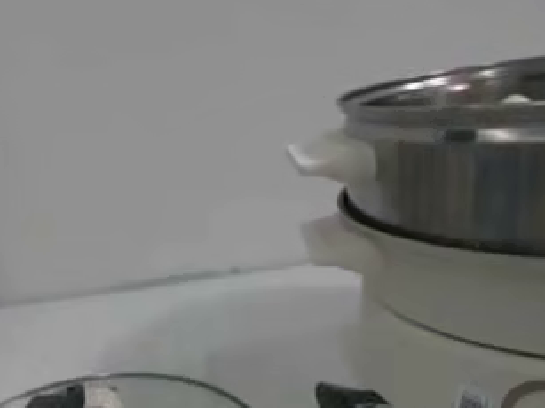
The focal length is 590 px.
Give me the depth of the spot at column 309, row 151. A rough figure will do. 39 centimeters or so.
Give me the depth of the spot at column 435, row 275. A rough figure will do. 34 centimeters or so.
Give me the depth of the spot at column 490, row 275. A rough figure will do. 31 centimeters or so.
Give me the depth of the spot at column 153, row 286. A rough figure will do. 71 centimeters or so.
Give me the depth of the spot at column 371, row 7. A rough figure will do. 69 centimeters or so.
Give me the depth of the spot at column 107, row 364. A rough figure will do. 53 centimeters or so.
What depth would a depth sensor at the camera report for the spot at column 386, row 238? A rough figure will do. About 36 centimeters.
